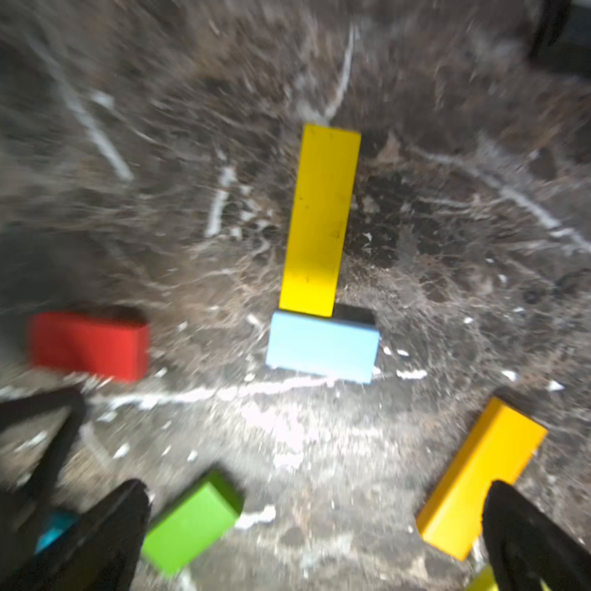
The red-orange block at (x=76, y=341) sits 188 mm from the camera.
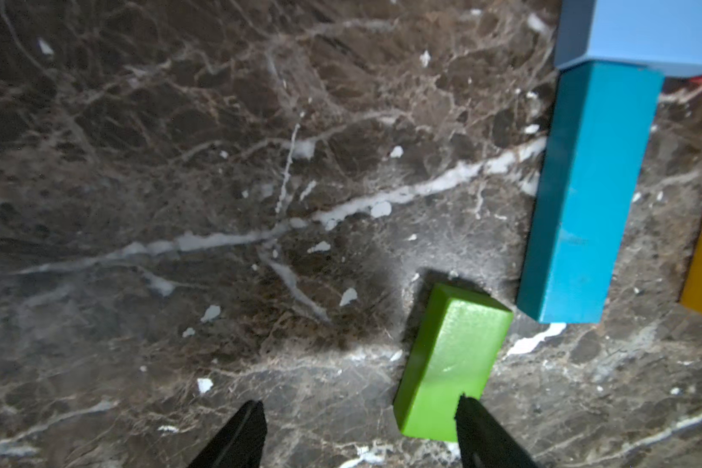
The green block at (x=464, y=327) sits 112 mm from the camera.
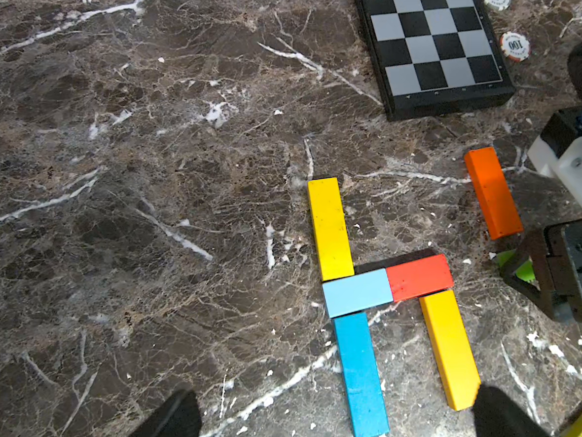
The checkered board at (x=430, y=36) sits 368 mm from the camera.
